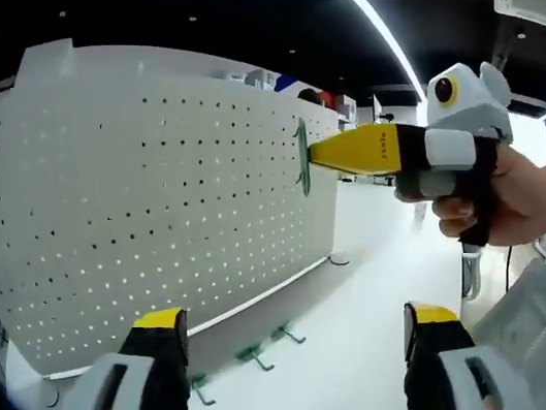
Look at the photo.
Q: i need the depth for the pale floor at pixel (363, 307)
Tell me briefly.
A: Roughly 34.4 cm.
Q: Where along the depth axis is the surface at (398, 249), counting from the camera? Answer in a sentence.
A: It's roughly 56.2 cm from the lens.
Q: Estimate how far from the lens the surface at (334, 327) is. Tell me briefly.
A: Approximately 30.1 cm.
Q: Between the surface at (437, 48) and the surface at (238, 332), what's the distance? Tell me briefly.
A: Estimated: 410.8 cm.
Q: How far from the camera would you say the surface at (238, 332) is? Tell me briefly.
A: Approximately 30.2 cm.
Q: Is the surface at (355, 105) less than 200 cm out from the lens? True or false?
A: False.
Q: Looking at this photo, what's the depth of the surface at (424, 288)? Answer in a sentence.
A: I'd estimate 36.2 cm.
